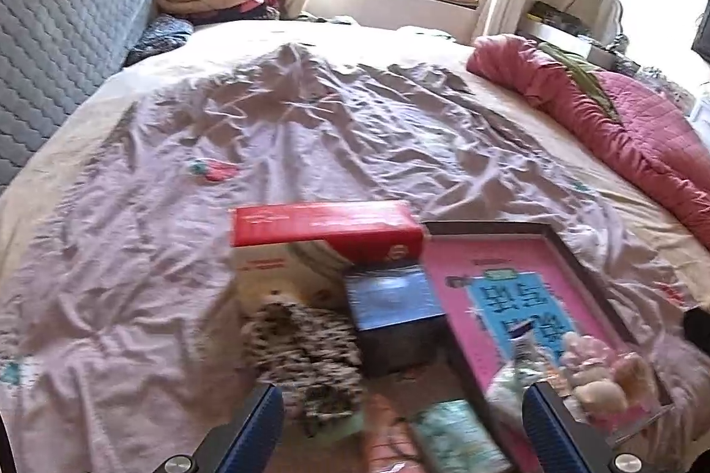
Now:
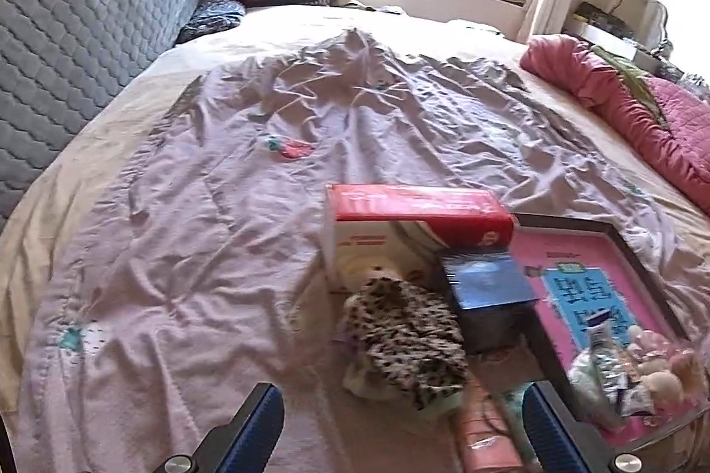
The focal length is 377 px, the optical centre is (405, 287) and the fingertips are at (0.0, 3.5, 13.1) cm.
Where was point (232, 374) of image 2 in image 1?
[146, 404]
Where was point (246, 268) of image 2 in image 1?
[163, 297]
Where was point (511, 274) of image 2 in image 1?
[419, 289]
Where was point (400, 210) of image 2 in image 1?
[299, 230]
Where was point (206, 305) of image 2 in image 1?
[126, 336]
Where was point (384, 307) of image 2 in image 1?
[278, 332]
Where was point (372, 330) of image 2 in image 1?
[263, 357]
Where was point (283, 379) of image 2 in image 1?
[192, 408]
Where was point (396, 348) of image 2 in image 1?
[283, 375]
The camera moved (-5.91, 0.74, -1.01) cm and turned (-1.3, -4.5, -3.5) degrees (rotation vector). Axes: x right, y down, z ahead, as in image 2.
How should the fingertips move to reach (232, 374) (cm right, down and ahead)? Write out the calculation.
Match in image 1: (146, 404)
Lens distortion: too large to triangulate
Depth ≈ 26.5 cm
Right of the camera ≈ -13.4 cm
Down from the camera ≈ 6.8 cm
From the fingertips = (right, down, depth) - fingertips = (-13.4, 6.8, 26.5) - (0.0, 3.5, 13.1) = (-13.4, 3.3, 13.4) cm
Is that point where the fingertips would close? no
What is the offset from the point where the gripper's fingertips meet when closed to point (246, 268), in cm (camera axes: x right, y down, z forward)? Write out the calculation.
Match in image 1: (163, 297)
Lens distortion: too large to triangulate
Depth ≈ 34.0 cm
Right of the camera ≈ -15.4 cm
Down from the camera ≈ -1.8 cm
From the fingertips = (right, down, depth) - fingertips = (-15.4, -1.8, 34.0) - (0.0, 3.5, 13.1) = (-15.4, -5.3, 20.9) cm
Is that point where the fingertips would close? no
